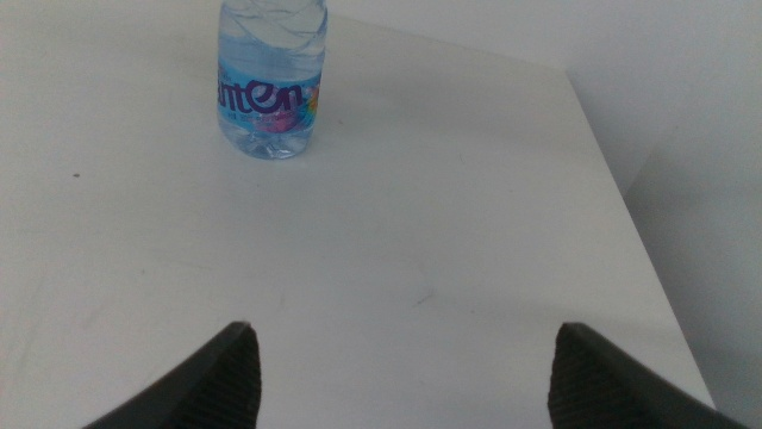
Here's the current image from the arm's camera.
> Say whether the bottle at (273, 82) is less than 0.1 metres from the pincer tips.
No.
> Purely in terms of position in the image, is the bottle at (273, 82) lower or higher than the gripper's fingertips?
Higher.
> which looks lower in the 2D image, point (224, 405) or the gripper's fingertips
Point (224, 405).
